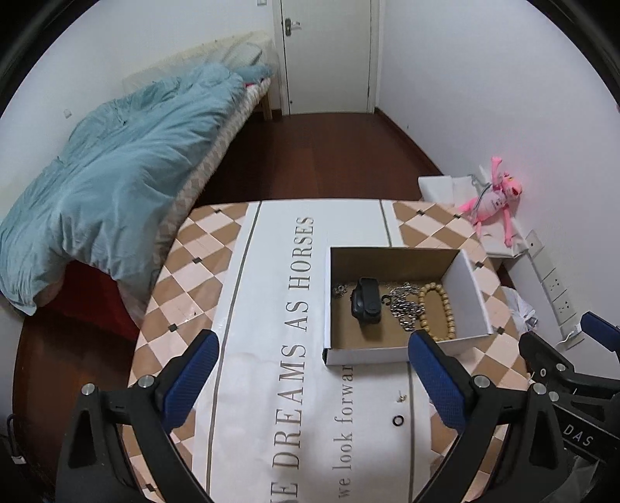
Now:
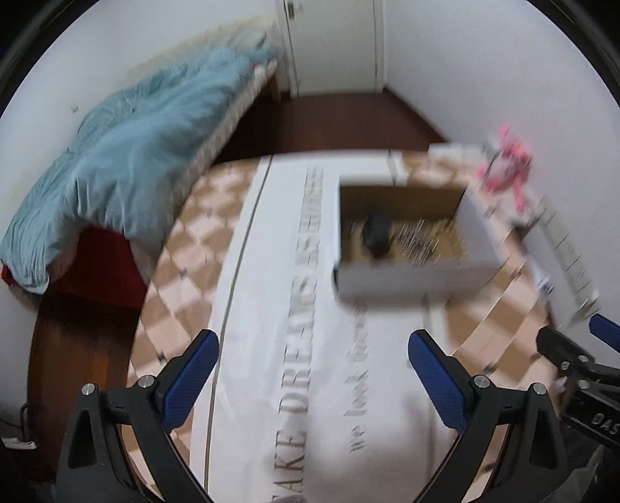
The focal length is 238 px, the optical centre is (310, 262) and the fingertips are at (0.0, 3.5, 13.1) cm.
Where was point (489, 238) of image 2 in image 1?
[479, 303]
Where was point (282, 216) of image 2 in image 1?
[271, 271]
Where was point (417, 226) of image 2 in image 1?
[406, 288]
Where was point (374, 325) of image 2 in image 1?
[361, 389]
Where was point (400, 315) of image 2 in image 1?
[386, 380]
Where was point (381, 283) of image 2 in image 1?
[368, 357]
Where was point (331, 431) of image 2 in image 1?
[320, 482]
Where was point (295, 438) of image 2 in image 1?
[288, 488]
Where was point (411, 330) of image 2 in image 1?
[396, 397]
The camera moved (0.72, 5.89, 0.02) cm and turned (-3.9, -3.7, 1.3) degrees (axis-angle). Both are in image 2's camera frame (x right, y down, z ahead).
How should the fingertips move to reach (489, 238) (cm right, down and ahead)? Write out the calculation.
In image 1: (479, 303)
Lens distortion: too large to triangulate
Depth ~ 20.8 cm
Right of the camera ~ 19.7 cm
Down from the camera ~ -2.7 cm
Offset = (right, down, depth) - fingertips = (19.7, -2.7, 20.8) - (0.0, 3.5, 13.1) = (19.7, -6.2, 7.7) cm
Between the fingers? no
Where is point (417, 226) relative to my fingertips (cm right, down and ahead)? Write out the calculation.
In image 1: (406, 288)
Lens distortion: too large to triangulate
Depth ~ 30.2 cm
Right of the camera ~ 14.6 cm
Down from the camera ~ -5.1 cm
Offset = (right, down, depth) - fingertips = (14.6, -5.1, 30.2) - (0.0, 3.5, 13.1) = (14.6, -8.6, 17.1) cm
Between the fingers? no
